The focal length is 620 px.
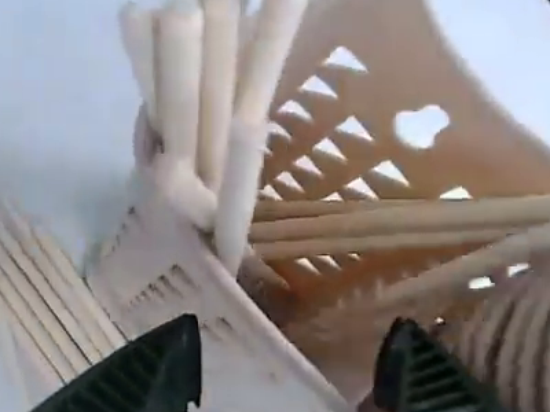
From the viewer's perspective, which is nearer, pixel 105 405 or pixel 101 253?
pixel 105 405

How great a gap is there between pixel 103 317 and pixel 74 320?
12 millimetres

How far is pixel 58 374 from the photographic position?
24.4 centimetres

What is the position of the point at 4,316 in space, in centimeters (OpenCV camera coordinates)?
(-10.9, 4.5, 24.2)

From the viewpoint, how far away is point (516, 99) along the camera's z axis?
37.9cm

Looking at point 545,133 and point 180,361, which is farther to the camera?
point 545,133

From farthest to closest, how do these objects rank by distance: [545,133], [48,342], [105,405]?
1. [545,133]
2. [48,342]
3. [105,405]

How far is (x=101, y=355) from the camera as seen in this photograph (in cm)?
24.9

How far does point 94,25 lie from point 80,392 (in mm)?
232

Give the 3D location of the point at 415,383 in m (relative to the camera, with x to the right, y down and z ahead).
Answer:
(0.025, 0.031, 0.110)

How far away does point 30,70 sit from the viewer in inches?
10.88

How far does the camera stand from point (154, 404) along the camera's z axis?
0.106m

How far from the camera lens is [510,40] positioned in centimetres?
39.1

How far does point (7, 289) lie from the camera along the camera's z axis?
0.245 meters

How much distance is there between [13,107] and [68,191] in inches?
1.75

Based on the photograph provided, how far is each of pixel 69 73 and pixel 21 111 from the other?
0.096ft

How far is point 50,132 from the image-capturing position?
0.888ft

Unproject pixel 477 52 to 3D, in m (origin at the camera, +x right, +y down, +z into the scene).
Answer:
(0.119, -0.090, 0.379)

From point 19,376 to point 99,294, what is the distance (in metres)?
0.044

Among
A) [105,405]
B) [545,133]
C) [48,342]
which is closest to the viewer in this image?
[105,405]

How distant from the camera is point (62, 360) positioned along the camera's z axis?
24.5 centimetres

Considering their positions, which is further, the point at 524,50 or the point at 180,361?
the point at 524,50

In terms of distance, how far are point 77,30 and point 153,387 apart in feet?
0.751
